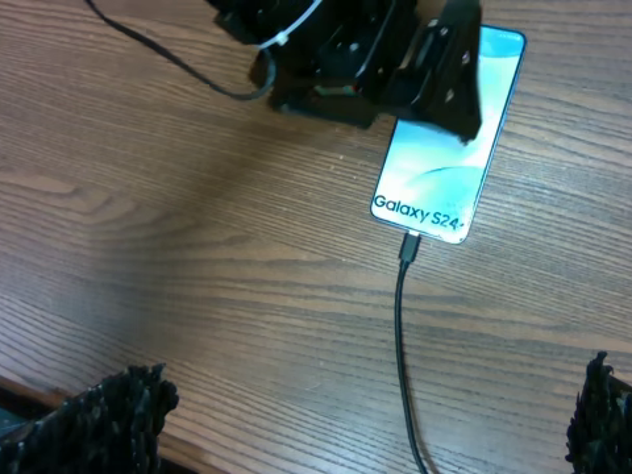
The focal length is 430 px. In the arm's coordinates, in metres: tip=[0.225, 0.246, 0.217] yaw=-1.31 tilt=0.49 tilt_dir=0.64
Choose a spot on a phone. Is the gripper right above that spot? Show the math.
Phone: at (437, 157)
Spot straight below the gripper: (435, 290)
Error right in the image: about 0.002 m
Error up in the image: about 0.098 m
Image right, in the arm's axes = (cos(yaw), sin(yaw)) = (cos(-1.31), sin(-1.31)) = (0.258, -0.966)
Image up, in the arm's axes = (-sin(yaw), cos(yaw)) = (0.966, 0.258)
Move = error right * image right + error up * image up = 0.002 * (0.258, -0.966) + 0.098 * (0.966, 0.258) = (0.095, 0.023) m
New position = tip + move = (0.225, 0.246) + (0.095, 0.023) = (0.320, 0.269) m
Distance to move = sqrt(0.095^2 + 0.023^2) = 0.098 m
Lined up (within 0.02 m)? 0.098 >= 0.02, so no
